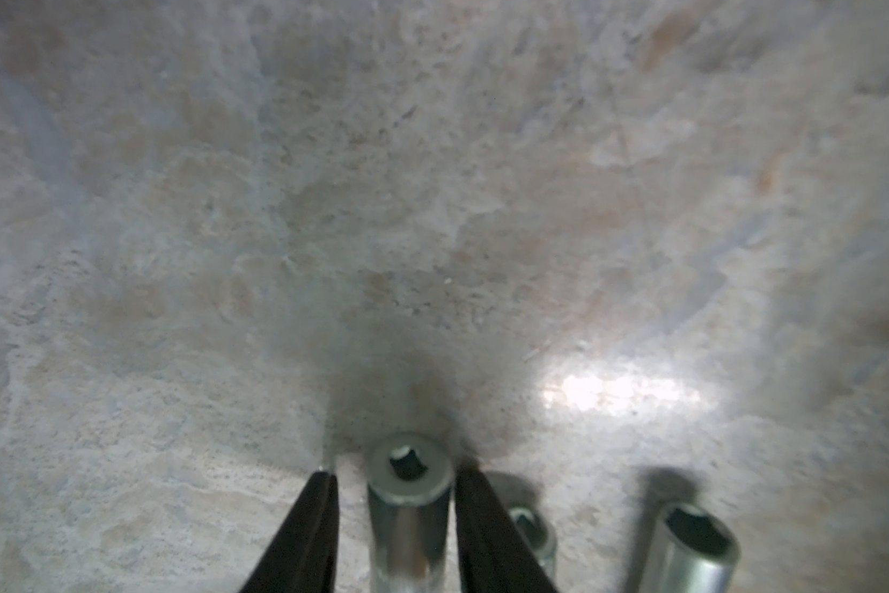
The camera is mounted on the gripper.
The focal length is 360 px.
<question>Before approaching the outer socket at column 411, row 474, how far must I move horizontally and vertically to be lined up? Tell me briefly.</question>
<answer>About 0.1 inches to the right and 0.6 inches up.</answer>
<question>Report the depth value at the outer socket at column 411, row 474. Tell me briefly.</question>
<answer>3.3 inches or so.</answer>
